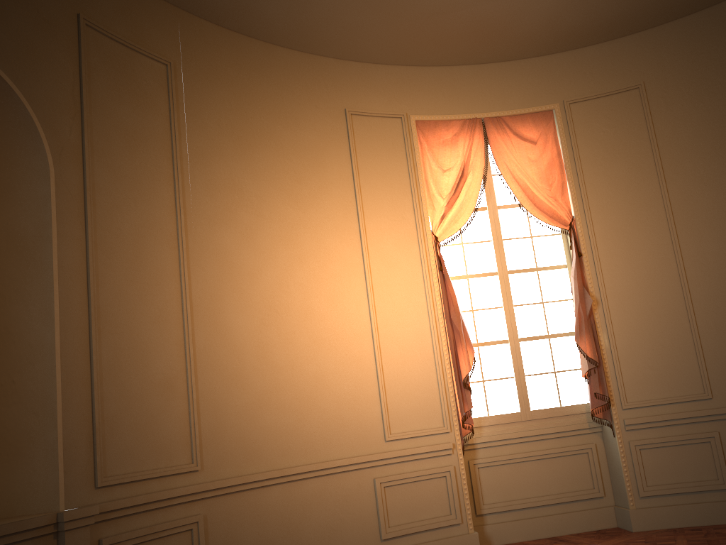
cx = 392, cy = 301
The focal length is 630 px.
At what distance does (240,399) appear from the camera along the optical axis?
14.0 feet

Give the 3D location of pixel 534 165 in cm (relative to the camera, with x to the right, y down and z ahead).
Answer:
(130, -124, 572)

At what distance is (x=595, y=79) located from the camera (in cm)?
575

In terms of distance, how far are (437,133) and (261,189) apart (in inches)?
70.8

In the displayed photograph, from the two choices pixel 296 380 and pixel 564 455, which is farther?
pixel 564 455

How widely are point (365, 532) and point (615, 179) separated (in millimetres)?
3650

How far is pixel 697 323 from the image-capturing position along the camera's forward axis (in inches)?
205

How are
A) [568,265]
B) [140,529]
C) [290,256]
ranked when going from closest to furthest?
[140,529], [290,256], [568,265]

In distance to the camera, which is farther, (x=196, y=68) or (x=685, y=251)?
(x=685, y=251)

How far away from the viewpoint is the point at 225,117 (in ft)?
15.5

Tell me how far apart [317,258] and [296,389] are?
1051 millimetres

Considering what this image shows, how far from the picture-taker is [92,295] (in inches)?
139

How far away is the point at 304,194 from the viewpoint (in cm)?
503

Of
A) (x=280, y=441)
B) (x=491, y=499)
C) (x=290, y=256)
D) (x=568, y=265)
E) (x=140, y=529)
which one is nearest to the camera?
(x=140, y=529)

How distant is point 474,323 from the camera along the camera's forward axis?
18.4ft

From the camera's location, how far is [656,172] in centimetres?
548

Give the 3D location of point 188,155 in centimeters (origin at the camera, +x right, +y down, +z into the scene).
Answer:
(-142, -102, 439)

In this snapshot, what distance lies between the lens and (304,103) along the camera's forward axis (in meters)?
5.23

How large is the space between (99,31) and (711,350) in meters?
5.07

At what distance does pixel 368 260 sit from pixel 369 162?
882 millimetres

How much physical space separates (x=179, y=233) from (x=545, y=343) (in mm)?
3243

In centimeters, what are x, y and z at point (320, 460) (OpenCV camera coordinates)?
(-53, 116, 459)

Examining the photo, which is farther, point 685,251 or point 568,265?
point 568,265
